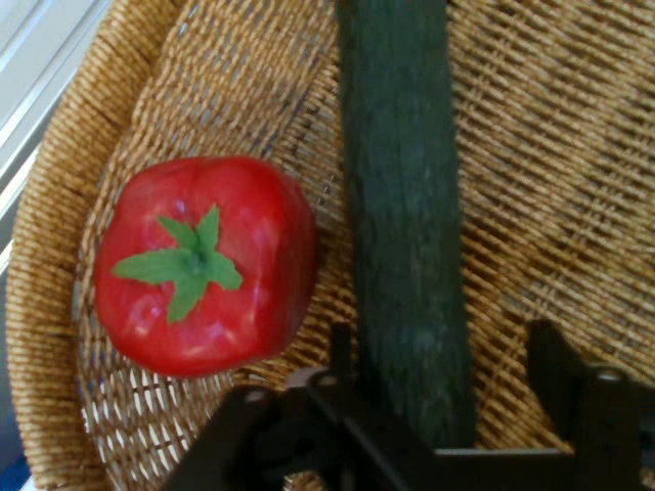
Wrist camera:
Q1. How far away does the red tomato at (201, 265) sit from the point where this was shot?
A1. ~0.189 metres

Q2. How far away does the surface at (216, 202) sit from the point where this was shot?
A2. ~0.190 metres

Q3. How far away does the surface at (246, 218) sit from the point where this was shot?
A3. ~0.190 metres

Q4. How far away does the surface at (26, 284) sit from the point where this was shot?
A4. ~0.203 metres

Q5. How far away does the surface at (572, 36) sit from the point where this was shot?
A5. ~0.229 metres

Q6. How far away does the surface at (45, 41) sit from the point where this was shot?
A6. ~0.330 metres

